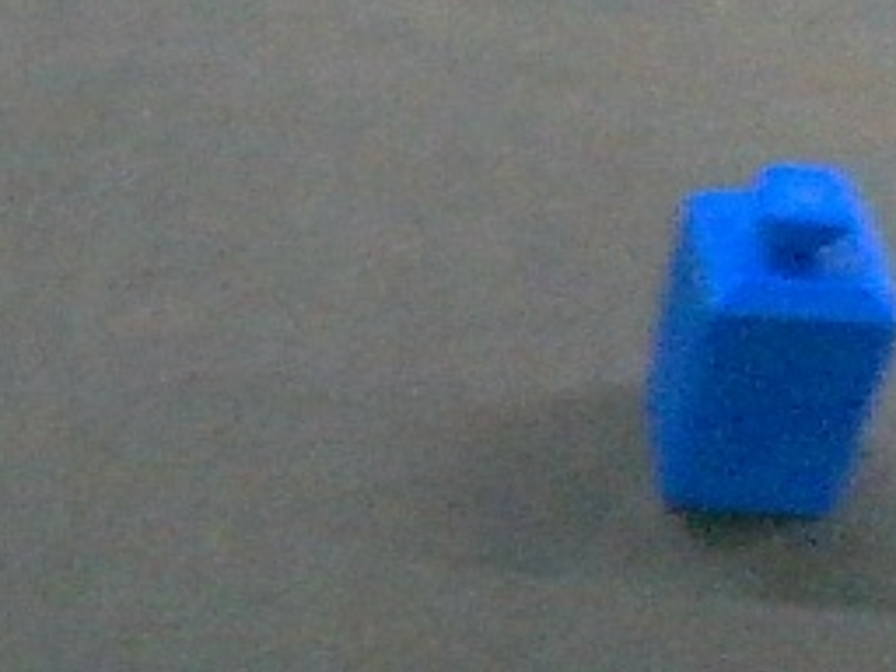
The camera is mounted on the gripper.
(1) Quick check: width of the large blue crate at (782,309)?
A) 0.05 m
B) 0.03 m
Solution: A
